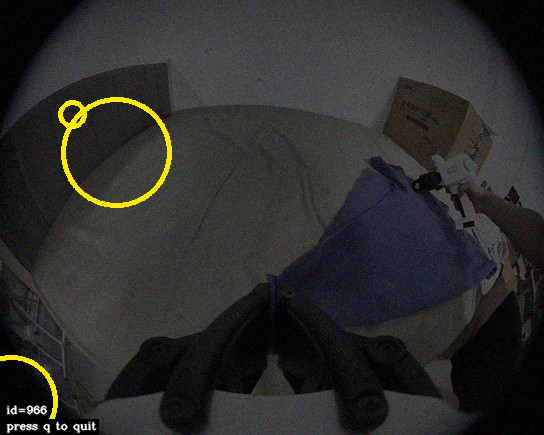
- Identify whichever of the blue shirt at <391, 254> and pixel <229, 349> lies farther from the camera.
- It's the blue shirt at <391, 254>.
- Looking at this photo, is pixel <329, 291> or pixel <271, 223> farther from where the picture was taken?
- Pixel <271, 223> is the more distant one.
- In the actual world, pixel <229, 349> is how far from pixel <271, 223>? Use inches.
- Best guess: 7.5 inches.
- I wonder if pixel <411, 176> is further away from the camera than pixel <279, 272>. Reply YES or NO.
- YES
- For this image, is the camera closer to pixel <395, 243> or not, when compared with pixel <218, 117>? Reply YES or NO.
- YES
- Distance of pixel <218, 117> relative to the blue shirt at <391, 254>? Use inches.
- About 30.1 inches apart.
